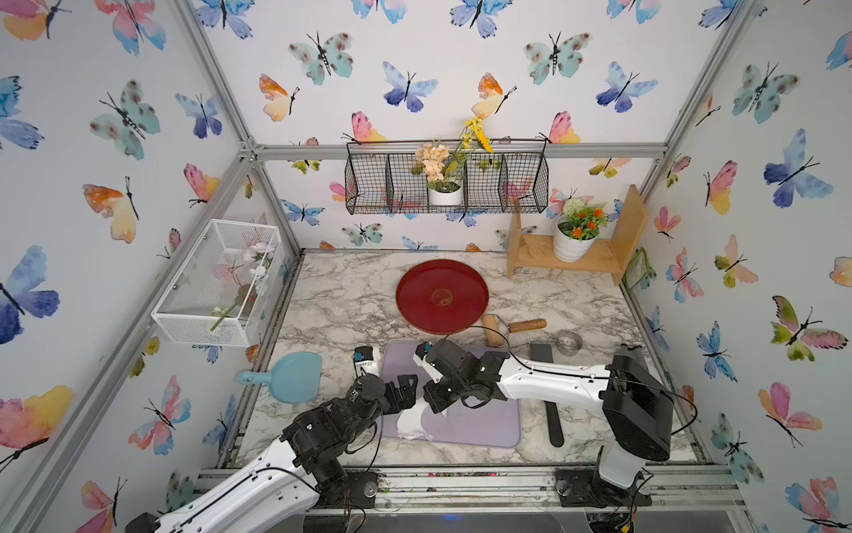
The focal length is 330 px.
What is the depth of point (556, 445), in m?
0.813
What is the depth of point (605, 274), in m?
1.162
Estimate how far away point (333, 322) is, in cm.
104.1
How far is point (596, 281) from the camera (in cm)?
114.8
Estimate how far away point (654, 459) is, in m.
0.462
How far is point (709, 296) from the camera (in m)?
0.855
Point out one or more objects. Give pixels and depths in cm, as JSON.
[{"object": "green paper packet", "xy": [638, 270], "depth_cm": 112.8}, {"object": "wooden shelf", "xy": [611, 256], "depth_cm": 112.1}, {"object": "red round tray", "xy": [440, 296], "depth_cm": 110.2}, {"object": "white pot with flowers", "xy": [443, 194], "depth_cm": 93.4}, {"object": "orange flower plant", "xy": [583, 222], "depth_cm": 99.6}, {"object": "pink artificial flower stem", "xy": [258, 253], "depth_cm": 77.7}]
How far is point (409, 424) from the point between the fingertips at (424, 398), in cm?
8.6
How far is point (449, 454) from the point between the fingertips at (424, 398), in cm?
14.4
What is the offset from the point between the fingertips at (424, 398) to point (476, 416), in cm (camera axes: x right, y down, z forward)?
13.1, 6.0, 3.9
